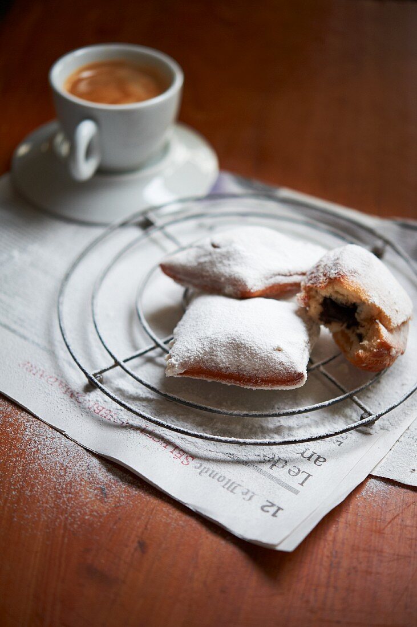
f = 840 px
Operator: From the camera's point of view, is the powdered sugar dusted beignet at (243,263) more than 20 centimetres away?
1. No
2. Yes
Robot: 2.
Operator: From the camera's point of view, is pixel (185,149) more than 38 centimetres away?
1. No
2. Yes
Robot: 2.
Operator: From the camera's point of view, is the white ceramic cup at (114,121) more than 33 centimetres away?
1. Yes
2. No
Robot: 1.
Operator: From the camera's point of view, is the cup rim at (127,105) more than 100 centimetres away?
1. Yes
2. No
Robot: 2.
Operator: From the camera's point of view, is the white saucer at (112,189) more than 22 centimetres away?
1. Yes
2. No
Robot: 1.
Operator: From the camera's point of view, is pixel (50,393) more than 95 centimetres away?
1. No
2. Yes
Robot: 1.
